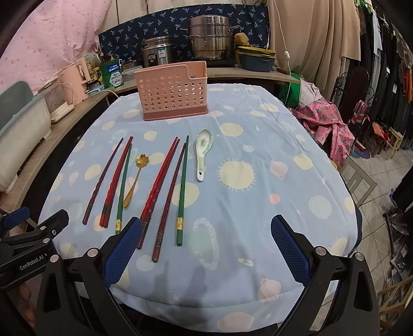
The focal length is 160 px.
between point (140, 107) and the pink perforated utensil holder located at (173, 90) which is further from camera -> point (140, 107)
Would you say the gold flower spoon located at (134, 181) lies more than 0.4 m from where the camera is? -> No.
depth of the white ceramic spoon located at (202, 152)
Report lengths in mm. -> 310
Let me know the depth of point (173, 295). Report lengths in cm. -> 14.7
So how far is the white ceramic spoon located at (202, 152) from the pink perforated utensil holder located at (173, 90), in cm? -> 19.3
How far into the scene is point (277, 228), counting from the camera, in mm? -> 99
